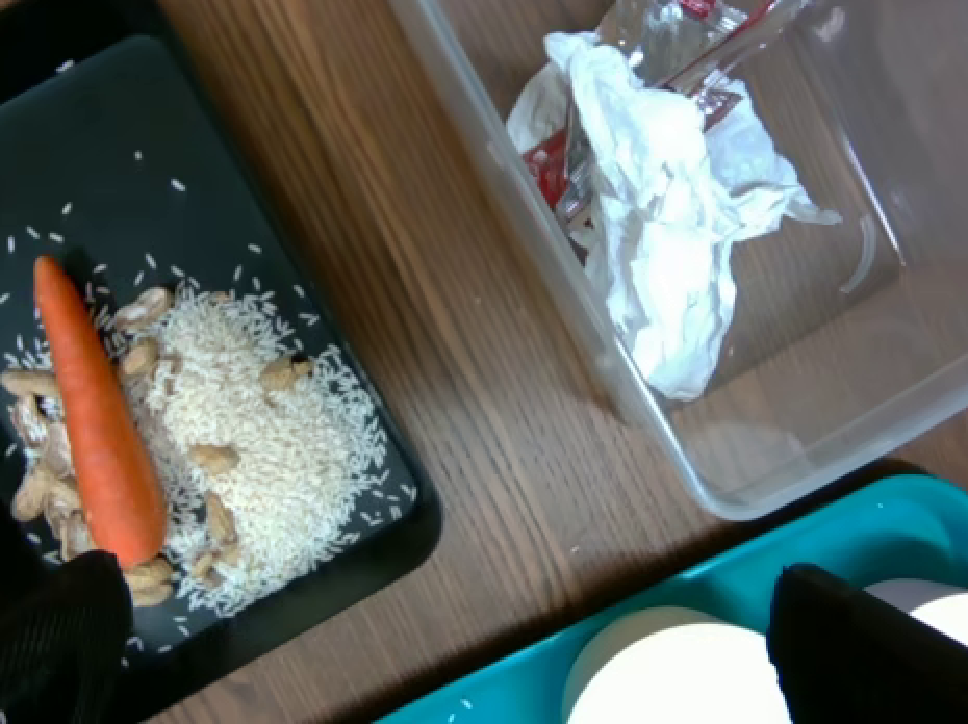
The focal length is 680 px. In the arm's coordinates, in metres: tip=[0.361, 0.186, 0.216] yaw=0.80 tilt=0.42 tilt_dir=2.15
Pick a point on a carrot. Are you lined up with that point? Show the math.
Carrot: pixel (113, 471)
Where the gripper would land: (402, 401)
Gap right in the picture ≈ -0.121 m
Gap up in the picture ≈ -0.027 m
Picture right, in the arm's axes = (cos(yaw), sin(yaw)) = (cos(0.80), sin(0.80)) = (0.697, 0.717)
Picture up, in the arm's axes = (-sin(yaw), cos(yaw)) = (-0.717, 0.697)
Move = gap right × picture right + gap up × picture up = -0.121 × (0.697, 0.717) + (-0.027) × (-0.717, 0.697) = (-0.065, -0.106) m
New position = tip + move = (0.361, 0.186) + (-0.065, -0.106) = (0.296, 0.080) m
Distance to move = √((-0.065)² + (-0.106)²) = 0.124 m
Lined up (within 0.02 m)? 0.124 ≥ 0.02, so no
